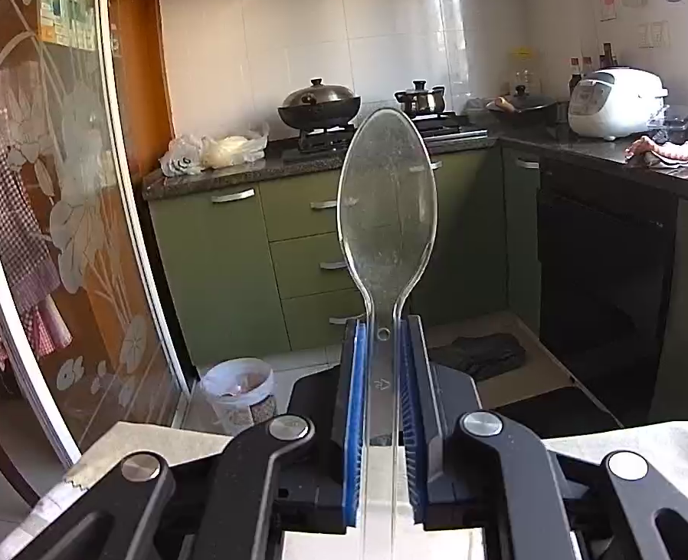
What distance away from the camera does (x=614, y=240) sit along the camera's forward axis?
1002 mm

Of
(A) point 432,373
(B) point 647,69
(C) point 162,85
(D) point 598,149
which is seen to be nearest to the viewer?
(A) point 432,373

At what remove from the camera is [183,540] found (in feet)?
0.232

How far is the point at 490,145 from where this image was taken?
5.078 ft

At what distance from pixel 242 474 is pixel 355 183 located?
3.27 inches

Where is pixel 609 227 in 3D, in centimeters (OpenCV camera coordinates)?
(64.3, -11.4, 101.4)

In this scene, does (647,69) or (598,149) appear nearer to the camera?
(598,149)

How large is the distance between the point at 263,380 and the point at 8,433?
97.7 centimetres

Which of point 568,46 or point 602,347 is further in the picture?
point 568,46

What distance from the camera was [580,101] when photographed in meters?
1.235

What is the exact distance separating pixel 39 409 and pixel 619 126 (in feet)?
5.182

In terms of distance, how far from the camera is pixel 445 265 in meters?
1.719

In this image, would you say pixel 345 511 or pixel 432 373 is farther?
pixel 432 373

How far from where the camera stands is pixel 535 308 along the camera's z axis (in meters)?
1.564

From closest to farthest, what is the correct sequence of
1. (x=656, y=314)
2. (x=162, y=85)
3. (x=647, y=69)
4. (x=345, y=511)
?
(x=345, y=511), (x=656, y=314), (x=647, y=69), (x=162, y=85)

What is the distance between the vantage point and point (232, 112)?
6.330 feet

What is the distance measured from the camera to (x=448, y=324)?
1826 mm

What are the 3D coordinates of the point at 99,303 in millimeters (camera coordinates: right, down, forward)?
(-644, 77, 1127)

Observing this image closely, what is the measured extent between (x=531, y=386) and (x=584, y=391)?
0.613ft

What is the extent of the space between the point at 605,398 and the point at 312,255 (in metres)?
1.065

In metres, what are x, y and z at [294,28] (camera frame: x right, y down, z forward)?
(-0.229, -1.078, 1.835)

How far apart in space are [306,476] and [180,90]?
2.116m

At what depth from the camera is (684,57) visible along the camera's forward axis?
110.9 cm
